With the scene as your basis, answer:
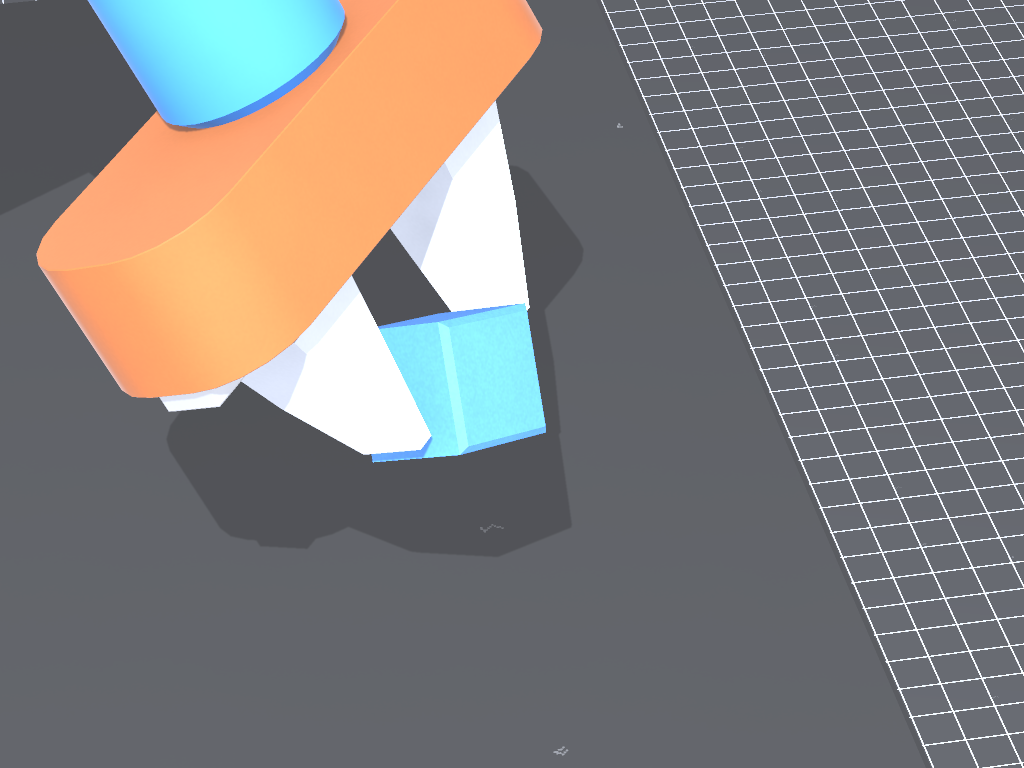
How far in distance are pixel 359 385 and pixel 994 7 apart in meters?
1.801

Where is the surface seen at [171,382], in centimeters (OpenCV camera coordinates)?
(-6.5, 0.0, 68.3)

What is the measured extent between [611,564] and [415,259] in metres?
0.145

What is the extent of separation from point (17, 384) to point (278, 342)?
27.2cm

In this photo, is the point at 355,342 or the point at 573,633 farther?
the point at 573,633

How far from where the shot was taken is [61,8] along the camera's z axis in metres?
1.094

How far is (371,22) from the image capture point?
703mm

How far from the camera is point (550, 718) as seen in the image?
2.714 ft

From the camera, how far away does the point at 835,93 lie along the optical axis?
2.362m

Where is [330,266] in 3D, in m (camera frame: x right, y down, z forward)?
(-0.035, -0.023, 0.686)

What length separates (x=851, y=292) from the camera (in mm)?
2173

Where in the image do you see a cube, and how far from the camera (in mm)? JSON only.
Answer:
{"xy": [468, 378], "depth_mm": 729}

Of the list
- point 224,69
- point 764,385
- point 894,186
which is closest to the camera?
point 224,69

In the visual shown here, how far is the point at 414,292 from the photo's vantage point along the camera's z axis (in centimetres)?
96.9

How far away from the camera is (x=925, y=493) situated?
6.595ft

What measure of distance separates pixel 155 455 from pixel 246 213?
0.248 metres

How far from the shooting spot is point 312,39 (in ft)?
2.272
